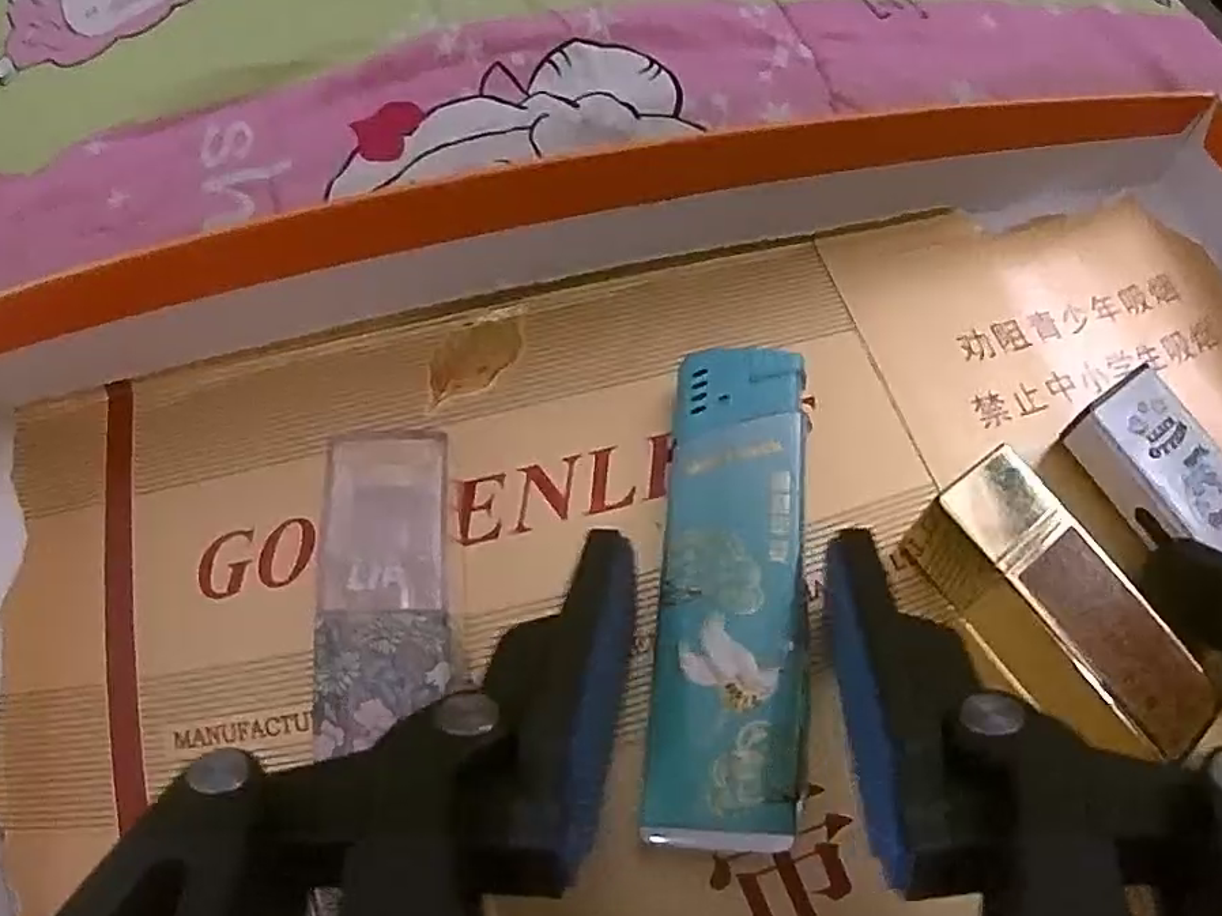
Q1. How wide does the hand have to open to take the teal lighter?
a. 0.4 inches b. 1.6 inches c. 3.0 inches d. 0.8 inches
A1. d

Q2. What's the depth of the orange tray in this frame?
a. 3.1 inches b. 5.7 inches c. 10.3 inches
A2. b

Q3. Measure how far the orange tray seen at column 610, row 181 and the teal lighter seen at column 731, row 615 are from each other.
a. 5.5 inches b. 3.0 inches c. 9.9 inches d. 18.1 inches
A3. b

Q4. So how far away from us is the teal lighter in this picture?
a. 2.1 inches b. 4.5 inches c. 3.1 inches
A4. b

